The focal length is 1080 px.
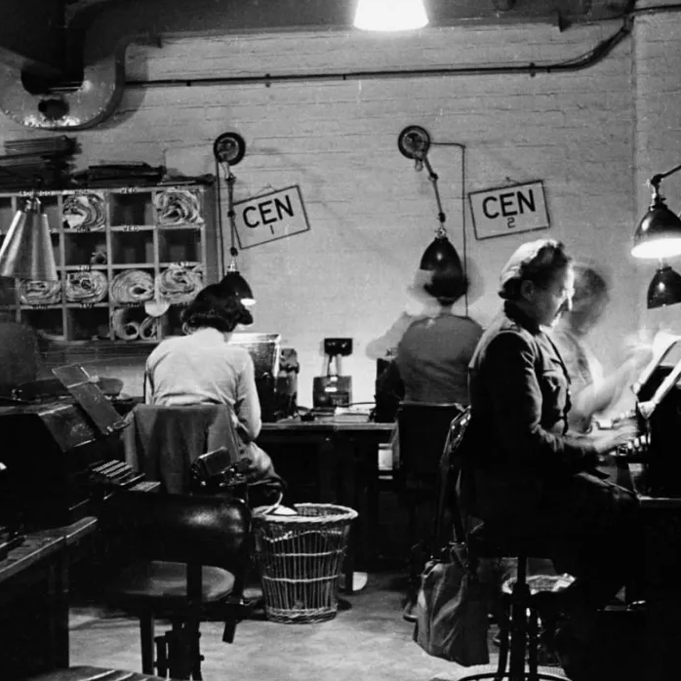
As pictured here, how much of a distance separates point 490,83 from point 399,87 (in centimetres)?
62

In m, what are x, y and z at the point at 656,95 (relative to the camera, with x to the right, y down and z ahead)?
(2.03, -1.58, 6.97)

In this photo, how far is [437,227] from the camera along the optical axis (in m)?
7.39

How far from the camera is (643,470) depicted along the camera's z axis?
372 centimetres

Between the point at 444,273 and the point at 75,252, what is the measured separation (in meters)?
2.55

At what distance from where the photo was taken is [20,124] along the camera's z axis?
25.1 feet

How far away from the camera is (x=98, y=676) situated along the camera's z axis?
2.22 meters

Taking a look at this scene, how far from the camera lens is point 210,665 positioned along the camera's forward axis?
4569 millimetres

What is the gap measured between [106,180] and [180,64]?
3.42 ft

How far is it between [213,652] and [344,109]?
402 centimetres

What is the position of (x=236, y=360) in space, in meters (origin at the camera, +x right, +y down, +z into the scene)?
(-0.52, 0.10, 5.45)

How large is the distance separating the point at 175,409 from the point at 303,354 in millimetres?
2558

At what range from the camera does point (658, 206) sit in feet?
15.5

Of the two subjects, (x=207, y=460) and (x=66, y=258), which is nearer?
(x=207, y=460)

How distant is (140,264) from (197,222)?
503 millimetres

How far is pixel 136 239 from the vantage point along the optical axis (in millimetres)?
7592

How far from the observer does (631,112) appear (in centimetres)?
721

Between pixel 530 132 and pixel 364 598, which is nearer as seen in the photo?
pixel 364 598

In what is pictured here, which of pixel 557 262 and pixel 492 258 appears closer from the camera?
pixel 557 262

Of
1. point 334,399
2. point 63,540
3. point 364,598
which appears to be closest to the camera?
point 63,540

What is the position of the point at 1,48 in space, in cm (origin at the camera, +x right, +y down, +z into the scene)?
(-209, -180, 665)

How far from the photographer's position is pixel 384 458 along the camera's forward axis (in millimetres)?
6724

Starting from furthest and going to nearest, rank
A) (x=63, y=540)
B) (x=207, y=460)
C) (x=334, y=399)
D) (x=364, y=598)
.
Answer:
(x=334, y=399) → (x=364, y=598) → (x=207, y=460) → (x=63, y=540)
